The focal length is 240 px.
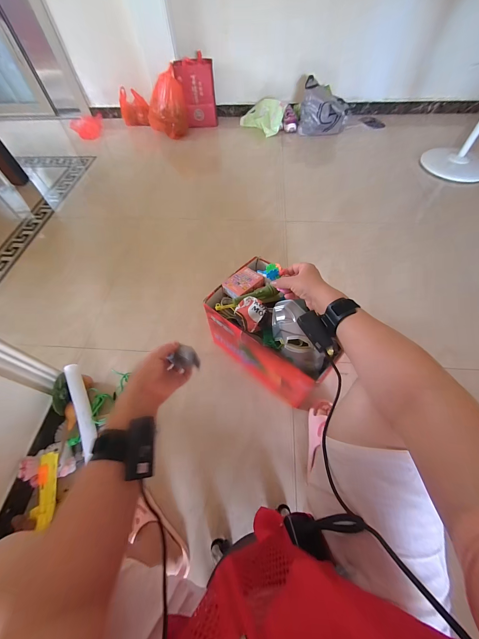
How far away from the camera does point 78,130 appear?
2.013m

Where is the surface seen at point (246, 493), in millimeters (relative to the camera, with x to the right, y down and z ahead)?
(20, 503, 705)

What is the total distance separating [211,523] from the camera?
0.663m

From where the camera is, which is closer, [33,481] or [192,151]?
[33,481]

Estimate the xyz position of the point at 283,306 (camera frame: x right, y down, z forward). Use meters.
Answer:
(0.114, -0.033, 0.624)

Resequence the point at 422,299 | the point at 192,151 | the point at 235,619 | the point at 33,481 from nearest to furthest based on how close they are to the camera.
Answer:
1. the point at 235,619
2. the point at 33,481
3. the point at 422,299
4. the point at 192,151

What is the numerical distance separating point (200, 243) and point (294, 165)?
100.1 cm

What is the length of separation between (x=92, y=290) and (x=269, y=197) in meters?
1.099

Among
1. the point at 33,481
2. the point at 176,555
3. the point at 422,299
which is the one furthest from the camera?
the point at 422,299

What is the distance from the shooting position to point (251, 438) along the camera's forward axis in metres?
0.784

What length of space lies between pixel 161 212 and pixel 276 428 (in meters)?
1.214

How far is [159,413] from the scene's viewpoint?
771mm

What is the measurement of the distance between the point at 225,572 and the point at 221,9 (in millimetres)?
3041

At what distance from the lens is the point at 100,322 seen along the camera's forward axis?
1041 millimetres

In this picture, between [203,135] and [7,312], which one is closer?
[7,312]

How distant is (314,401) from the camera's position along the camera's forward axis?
0.772 m

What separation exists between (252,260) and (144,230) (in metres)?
0.758

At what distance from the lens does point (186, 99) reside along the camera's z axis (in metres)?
1.869

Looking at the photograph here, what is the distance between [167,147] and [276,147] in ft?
2.893

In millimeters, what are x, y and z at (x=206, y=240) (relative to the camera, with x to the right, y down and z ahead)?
(-173, -422, 1292)

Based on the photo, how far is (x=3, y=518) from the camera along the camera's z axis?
629mm

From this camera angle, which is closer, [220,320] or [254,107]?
[220,320]

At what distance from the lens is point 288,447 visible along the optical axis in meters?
0.754
